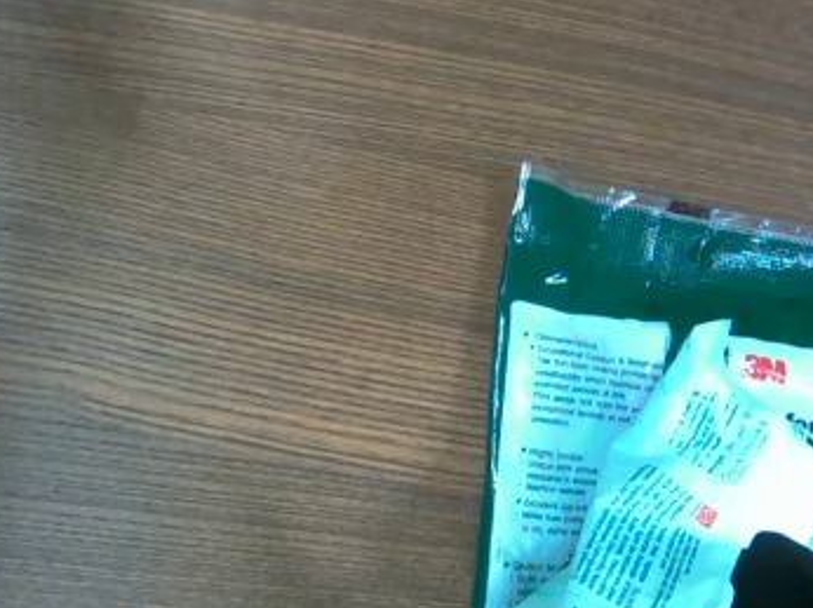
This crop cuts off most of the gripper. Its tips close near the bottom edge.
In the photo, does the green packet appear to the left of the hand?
No
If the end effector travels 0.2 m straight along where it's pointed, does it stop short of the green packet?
No
